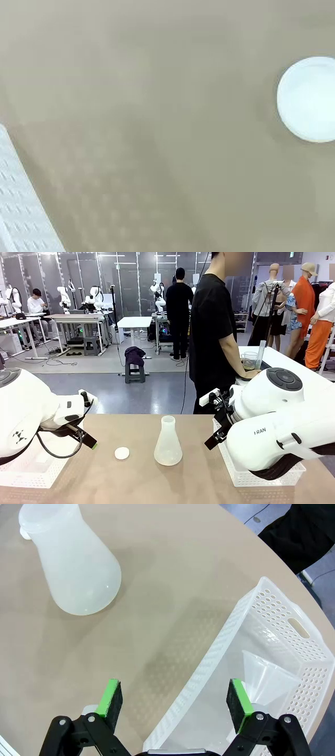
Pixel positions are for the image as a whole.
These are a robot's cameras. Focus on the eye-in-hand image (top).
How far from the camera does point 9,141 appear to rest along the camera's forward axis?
282 millimetres

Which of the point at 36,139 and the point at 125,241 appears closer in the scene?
the point at 125,241

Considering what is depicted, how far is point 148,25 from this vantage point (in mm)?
282

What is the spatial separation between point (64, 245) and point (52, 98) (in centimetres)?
10.2

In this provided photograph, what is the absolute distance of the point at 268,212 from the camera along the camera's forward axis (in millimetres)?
239

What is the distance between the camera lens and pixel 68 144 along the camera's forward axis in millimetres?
274

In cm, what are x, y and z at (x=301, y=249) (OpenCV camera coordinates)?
(8.0, 7.4, 23.1)

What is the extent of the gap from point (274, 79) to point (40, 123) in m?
0.162

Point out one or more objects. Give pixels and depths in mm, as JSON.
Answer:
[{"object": "round white cap", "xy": [321, 98], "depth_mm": 240}]

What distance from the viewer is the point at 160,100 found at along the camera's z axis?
0.268 metres

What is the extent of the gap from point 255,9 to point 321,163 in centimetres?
11.2

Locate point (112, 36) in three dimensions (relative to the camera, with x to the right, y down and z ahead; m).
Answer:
(-0.040, -0.063, 0.285)

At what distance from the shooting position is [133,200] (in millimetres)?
257

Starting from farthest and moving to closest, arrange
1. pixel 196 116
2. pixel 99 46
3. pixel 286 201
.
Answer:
pixel 99 46 > pixel 196 116 > pixel 286 201

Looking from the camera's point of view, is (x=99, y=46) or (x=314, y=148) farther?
(x=99, y=46)

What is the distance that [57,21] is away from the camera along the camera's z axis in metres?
0.298

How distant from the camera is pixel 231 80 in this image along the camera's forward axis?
0.262 m

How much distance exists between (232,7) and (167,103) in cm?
8.0
